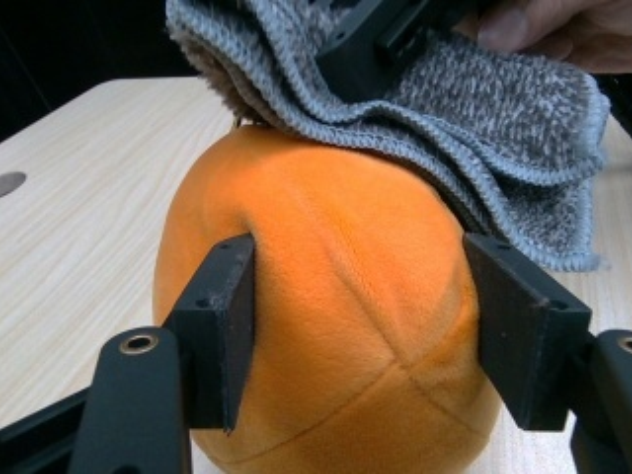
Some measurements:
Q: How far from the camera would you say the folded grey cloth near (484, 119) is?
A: 13.2cm.
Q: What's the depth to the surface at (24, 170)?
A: 40.5cm.
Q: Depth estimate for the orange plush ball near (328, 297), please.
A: 8.2cm.
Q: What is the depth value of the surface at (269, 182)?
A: 9.3cm.
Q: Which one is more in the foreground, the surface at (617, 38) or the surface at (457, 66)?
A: The surface at (457, 66).
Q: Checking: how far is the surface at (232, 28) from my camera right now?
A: 9.9cm.
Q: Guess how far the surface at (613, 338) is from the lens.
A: 6.6cm.
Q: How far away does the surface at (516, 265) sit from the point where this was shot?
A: 8.1cm.
